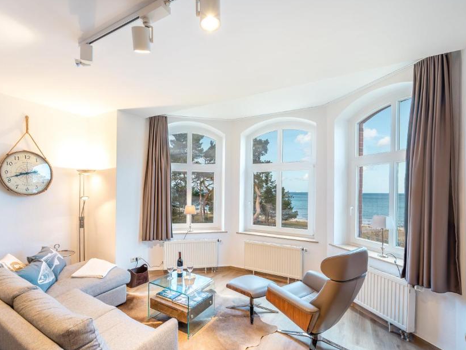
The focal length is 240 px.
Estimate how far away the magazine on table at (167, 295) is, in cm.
265.8
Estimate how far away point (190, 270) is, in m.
2.889
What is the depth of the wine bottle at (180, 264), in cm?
297.6
